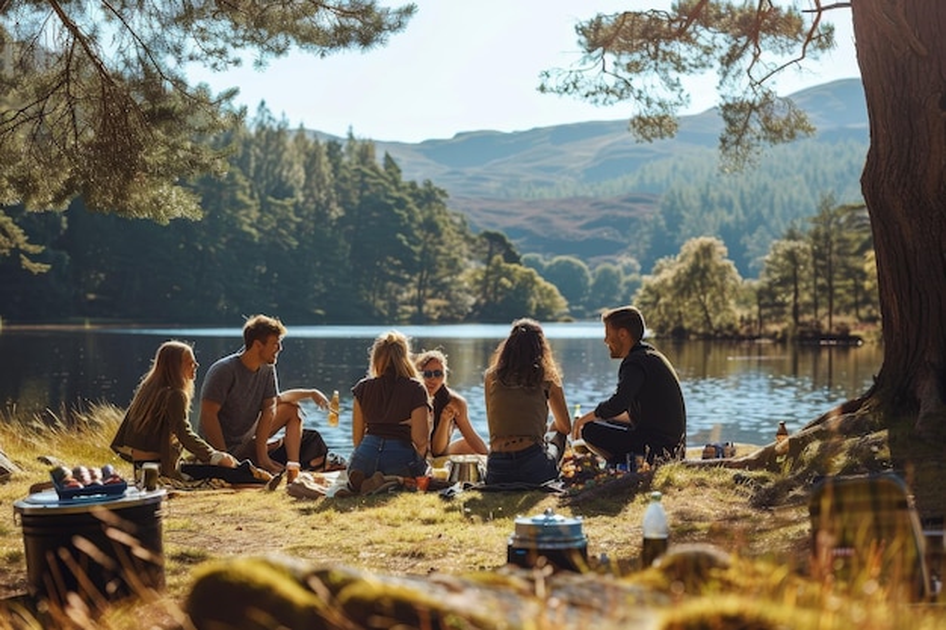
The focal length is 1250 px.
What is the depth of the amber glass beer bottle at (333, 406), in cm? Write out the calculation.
Edge pixels: (335, 390), (332, 426)
Real size: about 29.5 cm
Apparent size = sqrt((335 - 332)^2 + (426 - 390)^2) = 36 px
Distance = focal length * real size / apparent size = 1250 * 29.5 / 36 = 1024.3 cm
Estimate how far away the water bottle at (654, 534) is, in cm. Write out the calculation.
Edge pixels: (654, 490), (652, 563)
Real size: about 23.0 cm
Apparent size = sqrt((654 - 652)^2 + (563 - 490)^2) = 73 px
Distance = focal length * real size / apparent size = 1250 * 23.0 / 73 = 393.8 cm
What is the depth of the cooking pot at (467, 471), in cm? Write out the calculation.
Edge pixels: (448, 469), (485, 469)
Real size: about 25.2 cm
Apparent size = 485 - 448 = 37 px
Distance = focal length * real size / apparent size = 1250 * 25.2 / 37 = 851.4 cm
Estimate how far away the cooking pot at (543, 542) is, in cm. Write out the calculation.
Edge pixels: (507, 540), (587, 540)
Real size: about 27.3 cm
Apparent size = 587 - 507 = 80 px
Distance = focal length * real size / apparent size = 1250 * 27.3 / 80 = 426.6 cm
